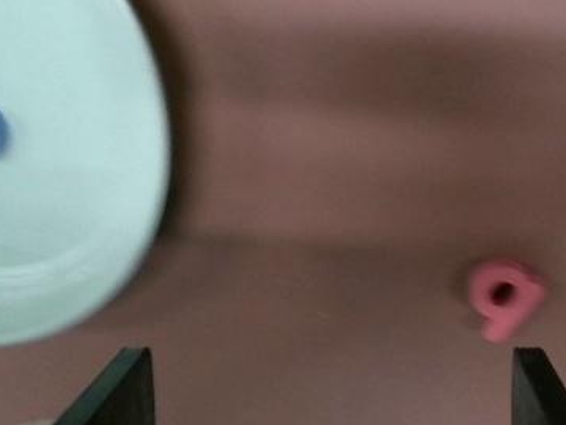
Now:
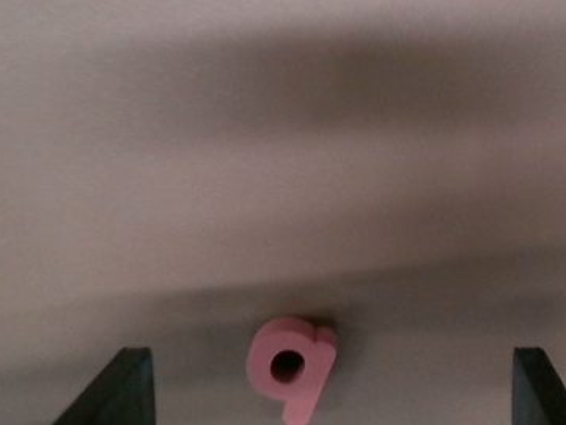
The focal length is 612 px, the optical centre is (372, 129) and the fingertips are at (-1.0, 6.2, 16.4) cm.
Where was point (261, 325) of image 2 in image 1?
[488, 259]
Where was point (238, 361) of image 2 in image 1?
[464, 281]
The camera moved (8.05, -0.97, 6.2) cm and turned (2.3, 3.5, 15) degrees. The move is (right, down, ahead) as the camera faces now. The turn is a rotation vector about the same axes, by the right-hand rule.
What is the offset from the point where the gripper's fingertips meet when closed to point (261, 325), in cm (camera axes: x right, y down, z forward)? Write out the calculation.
Same point in image 1: (488, 259)
Lens distortion: small
Without the rotation = (488, 259) rotated by (-2.3, -3.5, -15) degrees = (484, 253)
Shift in x = 484 - 261 = 223 px
Pixels from centre = 484 - 372 = 112 px
Depth = (focal length * move right - pixels from centre * move ahead) / shift = (612 * 8.05 - 112 * 6.2) / 223 = (4926.6 - 694.4) / 223 = 4232.2 / 223 = 19.0 cm
Right of the camera = (x - centre x) * depth / focal length = (261 - 372) * 19.0 / 612 = -3.4 cm
Down from the camera = (y - centre y) * depth / focal length = (325 - 129) * 19.0 / 612 = 6.1 cm
Offset = (right, down, depth) - fingertips = (-3.4, 6.1, 19.0) - (-1.0, 6.2, 16.4) = (-2.4, -0.1, 2.6) cm
Between the fingers? no
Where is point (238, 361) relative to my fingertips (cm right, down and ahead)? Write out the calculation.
Same point in image 1: (464, 281)
Lens distortion: small
Without the rotation = (464, 281) rotated by (-2.3, -3.5, -15) degrees = (467, 281)
Shift in x = 467 - 238 = 229 px
Pixels from centre = 467 - 372 = 95 px
Depth = (focal length * move right - pixels from centre * move ahead) / shift = (612 * 8.05 - 95 * 6.2) / 229 = (4926.6 - 589) / 229 = 4337.6 / 229 = 18.9 cm
Right of the camera = (x - centre x) * depth / focal length = (238 - 372) * 18.9 / 612 = -4.1 cm
Down from the camera = (y - centre y) * depth / focal length = (361 - 129) * 18.9 / 612 = 7.2 cm
Offset = (right, down, depth) - fingertips = (-4.1, 7.2, 18.9) - (-1.0, 6.2, 16.4) = (-3.1, 1.0, 2.5) cm
Between the fingers? no
